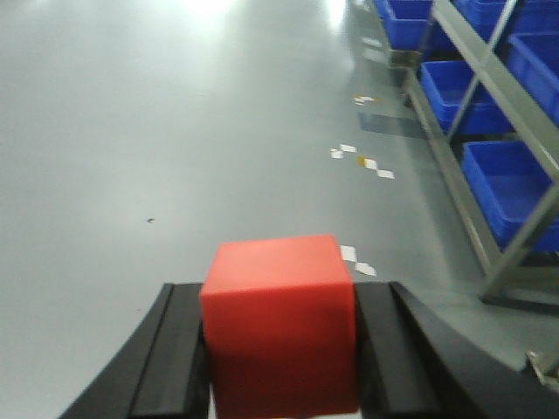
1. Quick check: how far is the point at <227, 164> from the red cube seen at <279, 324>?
5 feet
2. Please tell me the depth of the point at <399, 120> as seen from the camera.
7 feet
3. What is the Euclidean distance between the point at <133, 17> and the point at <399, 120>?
5 feet
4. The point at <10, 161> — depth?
5 feet
